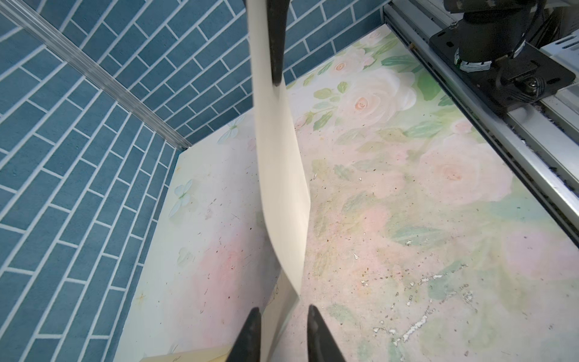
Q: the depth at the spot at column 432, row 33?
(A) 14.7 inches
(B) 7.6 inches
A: A
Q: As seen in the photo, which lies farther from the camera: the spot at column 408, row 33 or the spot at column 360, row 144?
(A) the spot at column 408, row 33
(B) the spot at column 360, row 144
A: A
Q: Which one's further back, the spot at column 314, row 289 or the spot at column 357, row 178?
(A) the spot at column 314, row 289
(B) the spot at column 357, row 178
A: B
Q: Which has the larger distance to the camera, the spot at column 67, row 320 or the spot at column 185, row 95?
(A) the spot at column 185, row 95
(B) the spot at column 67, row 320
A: A
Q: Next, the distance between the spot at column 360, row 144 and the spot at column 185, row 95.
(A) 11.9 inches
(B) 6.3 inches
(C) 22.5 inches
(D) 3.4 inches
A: C
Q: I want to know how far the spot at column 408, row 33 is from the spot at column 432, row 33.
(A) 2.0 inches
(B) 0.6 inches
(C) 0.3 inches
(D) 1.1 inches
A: A
